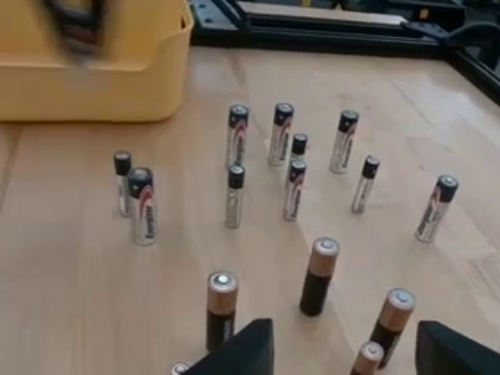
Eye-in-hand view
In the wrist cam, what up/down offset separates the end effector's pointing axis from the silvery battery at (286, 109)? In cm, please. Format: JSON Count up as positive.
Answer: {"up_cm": 3.2}
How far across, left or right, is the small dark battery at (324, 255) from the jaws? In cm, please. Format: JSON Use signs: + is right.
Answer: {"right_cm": -0.1}
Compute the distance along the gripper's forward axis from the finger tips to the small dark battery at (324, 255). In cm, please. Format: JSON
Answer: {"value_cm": 12.1}
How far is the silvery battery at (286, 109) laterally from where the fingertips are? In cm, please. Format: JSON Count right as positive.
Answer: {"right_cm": -2.4}
